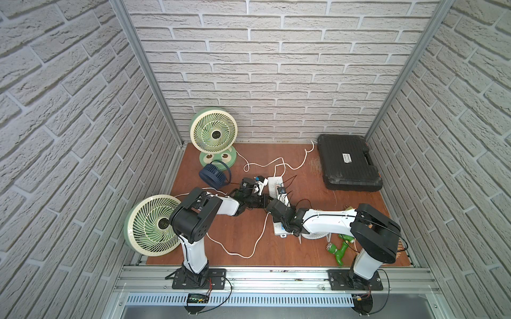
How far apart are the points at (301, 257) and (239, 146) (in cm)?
71.8
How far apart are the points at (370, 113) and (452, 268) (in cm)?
77.6
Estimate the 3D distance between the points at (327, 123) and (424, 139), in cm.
47.4
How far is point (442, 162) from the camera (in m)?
0.718
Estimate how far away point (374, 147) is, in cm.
115.5
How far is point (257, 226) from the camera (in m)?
0.893
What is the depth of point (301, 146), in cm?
122.1
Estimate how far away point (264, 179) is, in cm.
90.3
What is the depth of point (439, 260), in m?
0.739
